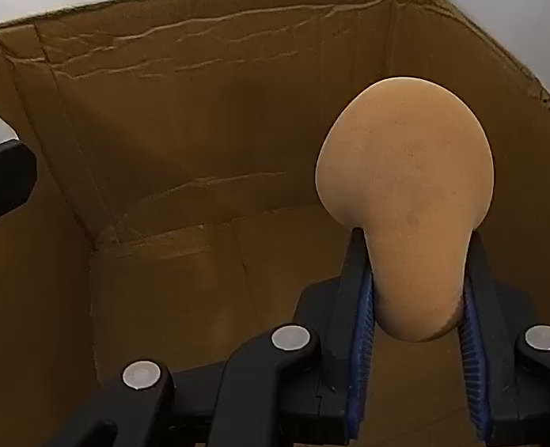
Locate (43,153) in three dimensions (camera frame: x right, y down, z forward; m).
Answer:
(-0.169, -0.040, 0.322)

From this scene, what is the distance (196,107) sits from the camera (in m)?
0.329

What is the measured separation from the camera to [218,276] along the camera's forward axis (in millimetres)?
384

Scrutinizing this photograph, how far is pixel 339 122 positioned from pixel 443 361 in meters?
0.256

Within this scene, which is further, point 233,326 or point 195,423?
point 233,326

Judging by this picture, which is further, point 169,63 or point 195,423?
point 169,63

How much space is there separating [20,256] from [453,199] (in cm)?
25.3

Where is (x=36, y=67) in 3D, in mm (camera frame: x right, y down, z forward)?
(-157, -86, 273)

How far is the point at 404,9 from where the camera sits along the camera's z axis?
28.0cm

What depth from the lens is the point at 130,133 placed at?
33.3 centimetres

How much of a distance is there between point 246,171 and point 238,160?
0.015 m

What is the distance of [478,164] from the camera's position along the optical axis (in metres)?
0.109

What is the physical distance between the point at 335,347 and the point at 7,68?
0.277m

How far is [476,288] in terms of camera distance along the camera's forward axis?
9.2 cm

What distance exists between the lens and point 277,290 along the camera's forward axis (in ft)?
1.223

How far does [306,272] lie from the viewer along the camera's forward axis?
38.1 centimetres

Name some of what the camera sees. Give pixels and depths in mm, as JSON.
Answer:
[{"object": "orange-tan teardrop sponge", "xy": [408, 173], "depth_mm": 107}, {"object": "open brown cardboard box", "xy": [217, 31], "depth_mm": 286}]

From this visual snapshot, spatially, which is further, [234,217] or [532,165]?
[234,217]
